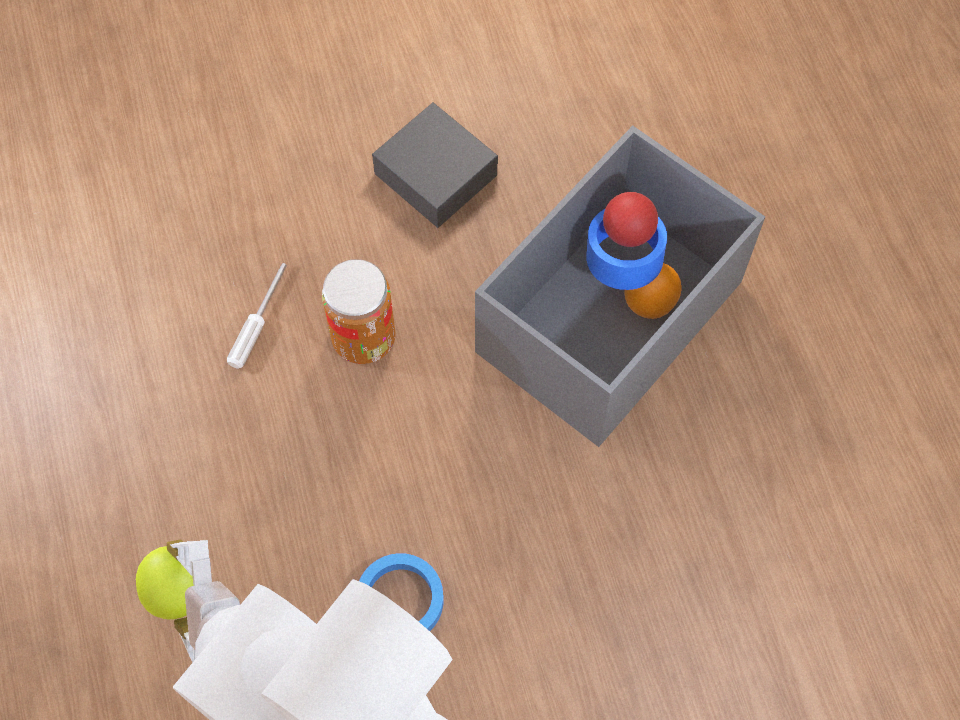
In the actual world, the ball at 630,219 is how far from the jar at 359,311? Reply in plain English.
I'd say 0.34 meters.
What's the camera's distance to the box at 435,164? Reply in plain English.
Depth: 1.86 meters.
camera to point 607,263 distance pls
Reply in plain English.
Roughly 1.72 meters.
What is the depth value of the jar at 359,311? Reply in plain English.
Estimated at 1.67 meters.
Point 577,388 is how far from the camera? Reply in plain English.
Around 1.65 meters.
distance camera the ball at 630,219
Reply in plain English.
It's roughly 1.69 meters from the lens.
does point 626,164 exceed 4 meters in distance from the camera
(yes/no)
no
